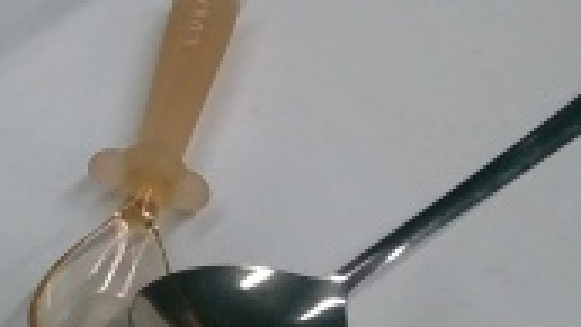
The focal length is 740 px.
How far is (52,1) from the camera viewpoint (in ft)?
0.695

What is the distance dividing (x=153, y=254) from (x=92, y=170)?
2.3 cm

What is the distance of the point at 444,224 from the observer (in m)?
0.181

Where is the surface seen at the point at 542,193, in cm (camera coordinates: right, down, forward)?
(6.3, 0.8, 19.5)

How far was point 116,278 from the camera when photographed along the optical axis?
0.151 m

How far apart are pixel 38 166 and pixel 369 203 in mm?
80

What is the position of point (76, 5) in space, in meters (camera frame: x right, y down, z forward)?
(-0.063, -0.047, 0.213)

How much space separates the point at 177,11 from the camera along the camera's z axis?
194 mm

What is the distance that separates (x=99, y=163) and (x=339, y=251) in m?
0.058

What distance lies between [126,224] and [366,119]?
77mm

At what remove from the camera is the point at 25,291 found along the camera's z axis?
0.478 feet

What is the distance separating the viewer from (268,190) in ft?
0.583

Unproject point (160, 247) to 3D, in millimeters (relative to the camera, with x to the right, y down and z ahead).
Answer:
(-29, 19, 158)

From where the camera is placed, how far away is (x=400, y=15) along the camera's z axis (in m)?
0.239

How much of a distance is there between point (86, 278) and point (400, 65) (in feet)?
0.380

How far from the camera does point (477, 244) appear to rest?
17.9 centimetres

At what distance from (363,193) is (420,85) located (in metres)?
0.048

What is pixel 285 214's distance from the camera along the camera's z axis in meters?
0.174
